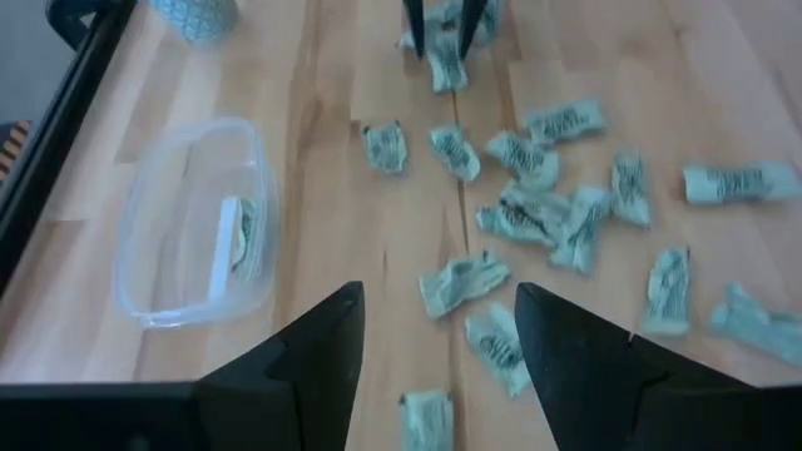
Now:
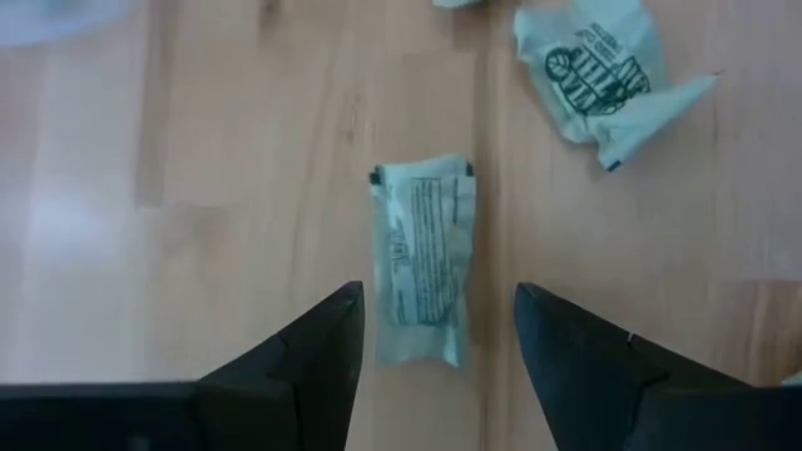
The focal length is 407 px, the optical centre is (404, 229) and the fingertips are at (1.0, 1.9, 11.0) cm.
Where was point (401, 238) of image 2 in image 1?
[417, 435]
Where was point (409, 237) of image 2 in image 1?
[421, 434]
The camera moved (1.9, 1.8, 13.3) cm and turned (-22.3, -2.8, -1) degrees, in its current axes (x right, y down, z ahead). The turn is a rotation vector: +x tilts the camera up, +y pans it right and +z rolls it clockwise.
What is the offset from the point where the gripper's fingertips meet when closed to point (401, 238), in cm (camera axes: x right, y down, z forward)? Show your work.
Match in image 1: (417, 435)
Lens distortion: small
With the camera's turn undone = (417, 435) rotated by (22.3, 2.8, 1) degrees = (433, 262)
Parallax in x = 433 - 401 = 32 px
Pixels from centre = 433 - 404 = 29 px
Depth = (focal length * move right - pixels from centre * move ahead) / parallax = (407 * 1.9 - 29 * 13.3) / 32 = (773.3 - 385.7) / 32 = 387.6 / 32 = 12.1 cm
Right of the camera = (x - centre x) * depth / focal length = (401 - 404) * 12.1 / 407 = -0.1 cm
Down from the camera = (y - centre y) * depth / focal length = (238 - 229) * 12.1 / 407 = 0.3 cm
Offset = (right, down, depth) - fingertips = (-0.1, 0.3, 12.1) - (1.0, 1.9, 11.0) = (-1.1, -1.6, 1.1) cm
If I closed now, would that point be between the fingertips? no
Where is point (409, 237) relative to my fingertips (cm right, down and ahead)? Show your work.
Match in image 1: (421, 434)
Lens distortion: small, but there's too little parallax to triangulate reliably
Depth ≈ 11.4 cm
Right of the camera = (x - centre x) * depth / focal length = (409 - 404) * 11.4 / 407 = 0.1 cm
Down from the camera = (y - centre y) * depth / focal length = (237 - 229) * 11.4 / 407 = 0.2 cm
Offset = (right, down, depth) - fingertips = (0.1, 0.2, 11.4) - (1.0, 1.9, 11.0) = (-0.9, -1.7, 0.4) cm
If I closed now, would that point be between the fingertips? maybe
